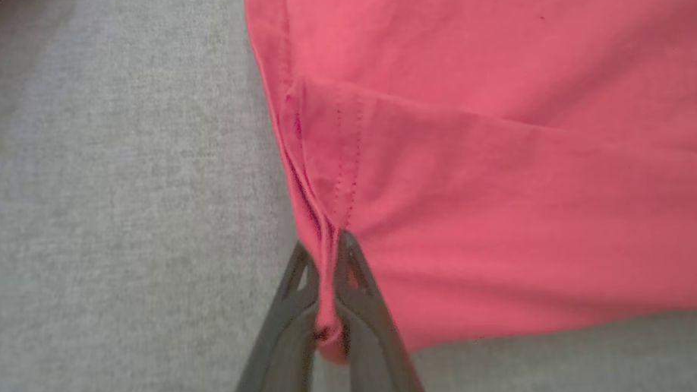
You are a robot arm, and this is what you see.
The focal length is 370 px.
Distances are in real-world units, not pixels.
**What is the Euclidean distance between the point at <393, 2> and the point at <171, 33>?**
about 8.9 centimeters

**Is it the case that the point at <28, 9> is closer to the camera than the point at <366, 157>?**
nope

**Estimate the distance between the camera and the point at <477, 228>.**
about 12.3 centimeters

